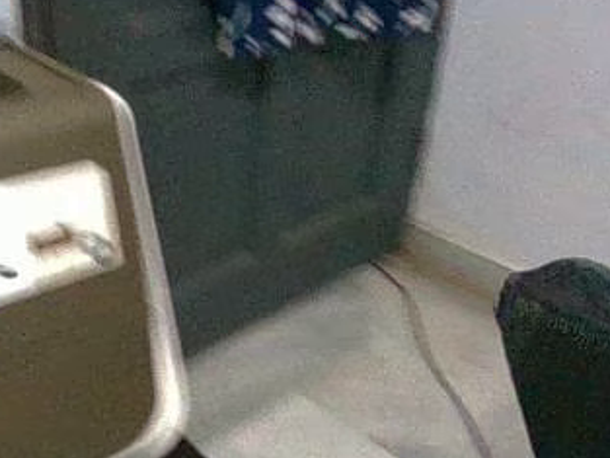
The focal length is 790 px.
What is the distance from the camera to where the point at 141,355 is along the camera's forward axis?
416 millimetres

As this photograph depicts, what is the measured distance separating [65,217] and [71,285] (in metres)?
0.034

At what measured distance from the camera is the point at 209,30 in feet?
3.457

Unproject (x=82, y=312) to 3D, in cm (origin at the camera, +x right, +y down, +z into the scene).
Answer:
(-11.1, 4.2, 38.5)

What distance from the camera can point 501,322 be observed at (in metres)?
0.108

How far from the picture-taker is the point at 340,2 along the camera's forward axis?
44.64 inches

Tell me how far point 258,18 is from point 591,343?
0.985 metres

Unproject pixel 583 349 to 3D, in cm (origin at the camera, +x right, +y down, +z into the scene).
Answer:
(2.8, 1.3, 8.7)

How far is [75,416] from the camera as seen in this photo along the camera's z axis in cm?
39.1

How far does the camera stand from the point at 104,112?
0.389 metres

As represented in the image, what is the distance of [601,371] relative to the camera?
84 mm

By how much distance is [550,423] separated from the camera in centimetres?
9.5

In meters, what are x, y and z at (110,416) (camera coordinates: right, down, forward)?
(-0.103, 0.100, 0.408)

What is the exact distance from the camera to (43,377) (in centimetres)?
37.4

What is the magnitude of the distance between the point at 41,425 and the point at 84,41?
64.0 centimetres

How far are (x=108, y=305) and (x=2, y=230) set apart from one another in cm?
7.1
